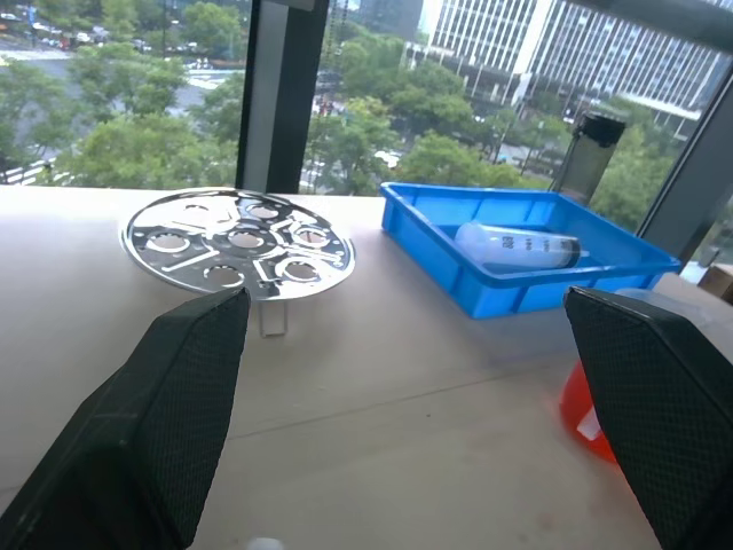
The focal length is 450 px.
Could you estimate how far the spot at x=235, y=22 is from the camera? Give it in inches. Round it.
approx. 29 inches
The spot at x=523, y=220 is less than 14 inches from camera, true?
no
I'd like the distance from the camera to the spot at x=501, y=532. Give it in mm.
approx. 240 millimeters
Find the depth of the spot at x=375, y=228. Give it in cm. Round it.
approx. 55 centimeters
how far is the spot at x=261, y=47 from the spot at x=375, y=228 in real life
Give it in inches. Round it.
approx. 12 inches
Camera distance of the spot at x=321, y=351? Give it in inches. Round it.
approx. 13 inches
